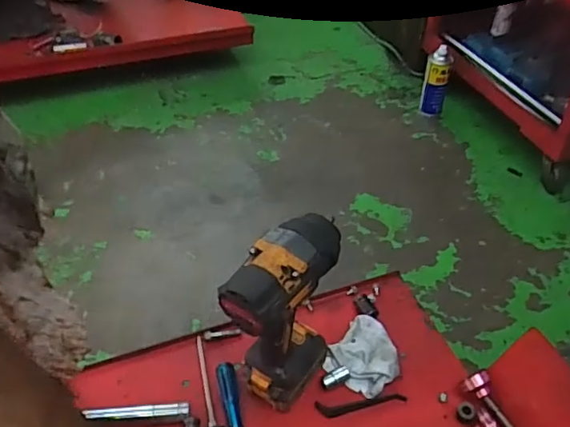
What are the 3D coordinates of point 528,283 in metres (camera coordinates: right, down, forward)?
(0.490, 0.141, 1.064)

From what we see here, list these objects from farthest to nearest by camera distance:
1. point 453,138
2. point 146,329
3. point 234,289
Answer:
point 453,138, point 146,329, point 234,289

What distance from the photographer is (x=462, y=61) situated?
149.7 centimetres

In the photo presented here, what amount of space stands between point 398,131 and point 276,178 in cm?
39.5

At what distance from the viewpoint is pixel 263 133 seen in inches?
56.84

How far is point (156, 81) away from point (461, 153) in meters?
0.91

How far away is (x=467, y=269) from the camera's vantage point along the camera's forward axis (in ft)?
3.63

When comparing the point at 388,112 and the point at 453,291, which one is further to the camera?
the point at 388,112

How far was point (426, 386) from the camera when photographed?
75.0 cm

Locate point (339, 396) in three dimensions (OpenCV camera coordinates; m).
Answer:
(0.076, 0.254, 0.748)

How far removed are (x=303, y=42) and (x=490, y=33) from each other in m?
0.60

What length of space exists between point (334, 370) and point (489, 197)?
722 millimetres

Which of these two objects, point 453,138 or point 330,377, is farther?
point 453,138

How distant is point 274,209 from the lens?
3.964ft

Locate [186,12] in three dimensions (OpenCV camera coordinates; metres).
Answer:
(-0.322, -0.659, 1.782)

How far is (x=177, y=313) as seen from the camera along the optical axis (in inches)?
40.74

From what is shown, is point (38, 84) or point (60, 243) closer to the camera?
point (60, 243)

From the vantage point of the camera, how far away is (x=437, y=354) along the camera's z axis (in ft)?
2.59

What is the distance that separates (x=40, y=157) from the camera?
132.4 cm

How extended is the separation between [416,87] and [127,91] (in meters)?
0.86

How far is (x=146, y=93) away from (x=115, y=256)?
63.0 cm

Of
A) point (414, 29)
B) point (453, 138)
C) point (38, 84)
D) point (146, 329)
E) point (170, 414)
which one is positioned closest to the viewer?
point (170, 414)

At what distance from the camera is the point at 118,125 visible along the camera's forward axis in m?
1.49
